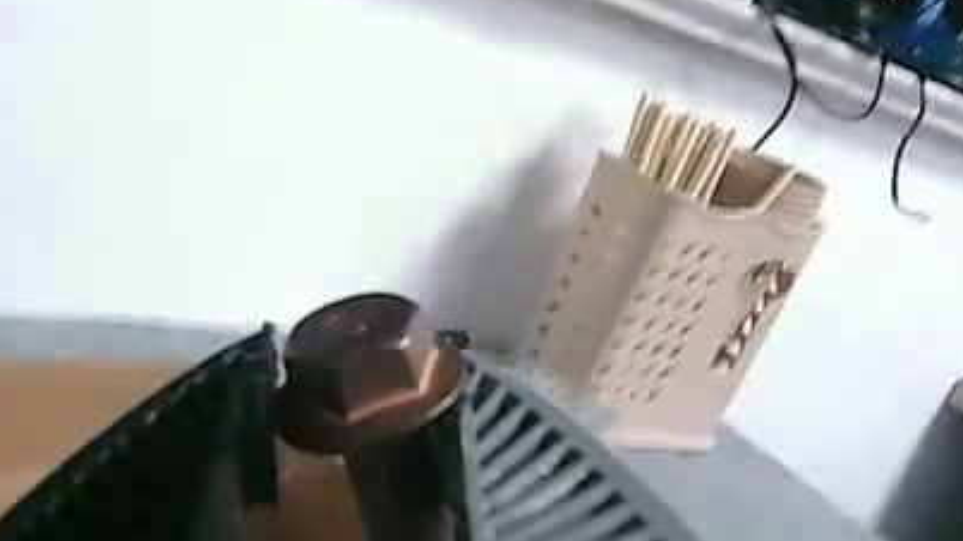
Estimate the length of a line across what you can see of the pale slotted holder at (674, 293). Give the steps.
Physical size ≈ 13.8 cm
Edges: (567, 232), (764, 335)
Size in pixels = sqrt((764 - 567)^2 + (335 - 232)^2) = 222 px
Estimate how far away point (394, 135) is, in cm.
60.4
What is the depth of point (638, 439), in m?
0.647
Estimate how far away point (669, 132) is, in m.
0.626
